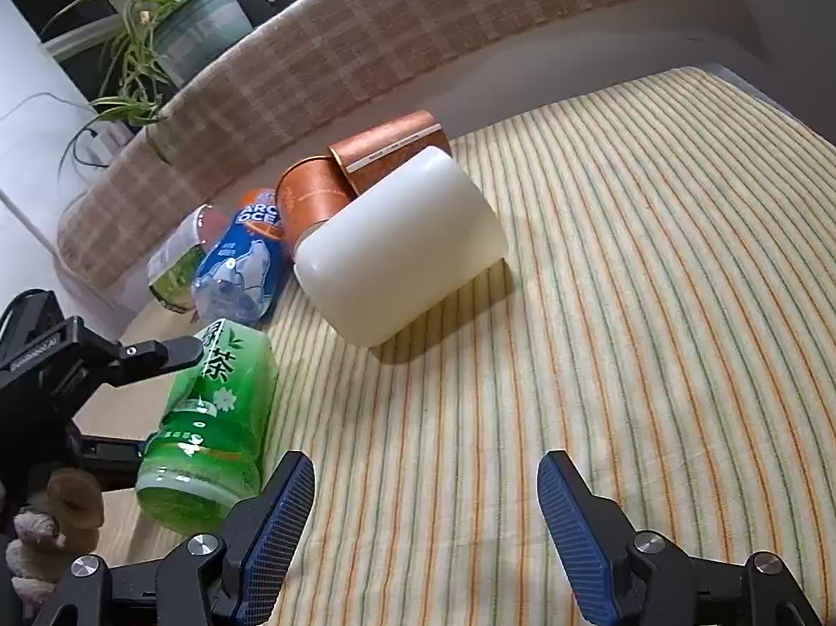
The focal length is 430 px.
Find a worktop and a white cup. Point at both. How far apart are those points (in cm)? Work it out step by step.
Worktop: at (750, 329), depth ≈ 14.1 cm
White cup: at (399, 252), depth ≈ 19.4 cm
Difference across the image ≈ 14.9 cm
Depth difference = 19.4 − 14.1 = 5.3 cm
Total distance = √(difference across the image² + depth difference²) = √(14.9² + 5.3²) = 15.8 cm
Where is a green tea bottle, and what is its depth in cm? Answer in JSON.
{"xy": [209, 428], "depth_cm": 19.1}
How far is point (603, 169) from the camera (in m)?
0.245
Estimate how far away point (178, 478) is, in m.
0.167
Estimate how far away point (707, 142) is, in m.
0.213
